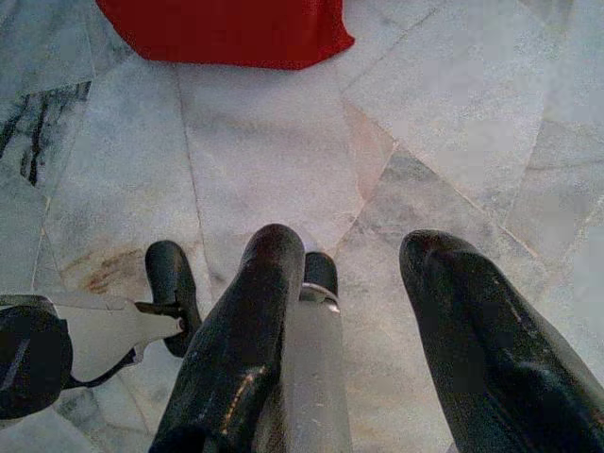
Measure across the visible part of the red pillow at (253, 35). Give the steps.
Real size ≈ 36.2 cm
Edges: (120, 35), (351, 35)
Size in pixels = 351 - 120 = 231 px
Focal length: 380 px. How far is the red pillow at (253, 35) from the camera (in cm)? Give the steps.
Depth = focal length · real size / size in pixels = 380 · 36.2 / 231 = 59.5 cm
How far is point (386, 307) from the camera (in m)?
0.613
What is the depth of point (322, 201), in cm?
62.5
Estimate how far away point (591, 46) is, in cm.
61.1
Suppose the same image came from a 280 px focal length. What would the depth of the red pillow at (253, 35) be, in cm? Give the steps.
Depth = focal length · real size / size in pixels = 280 · 36.2 / 231 = 43.9 cm
